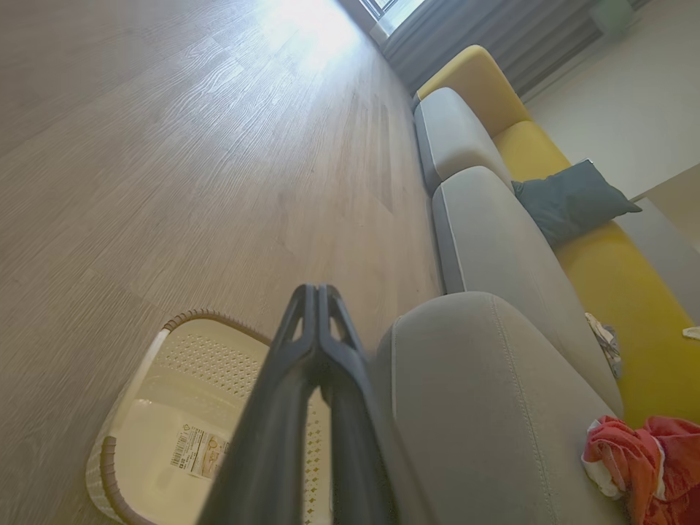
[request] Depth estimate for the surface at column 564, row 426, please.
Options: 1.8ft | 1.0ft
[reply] 1.8ft
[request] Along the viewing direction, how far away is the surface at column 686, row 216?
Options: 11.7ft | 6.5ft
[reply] 6.5ft
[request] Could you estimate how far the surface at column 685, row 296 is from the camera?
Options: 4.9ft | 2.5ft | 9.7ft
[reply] 4.9ft
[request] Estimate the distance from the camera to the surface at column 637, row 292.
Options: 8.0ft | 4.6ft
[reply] 4.6ft
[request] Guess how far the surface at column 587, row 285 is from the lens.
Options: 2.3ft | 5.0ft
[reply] 5.0ft
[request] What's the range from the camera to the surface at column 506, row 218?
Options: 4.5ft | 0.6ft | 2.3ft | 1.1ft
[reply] 4.5ft
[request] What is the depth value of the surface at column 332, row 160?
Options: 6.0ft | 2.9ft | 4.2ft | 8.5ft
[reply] 4.2ft
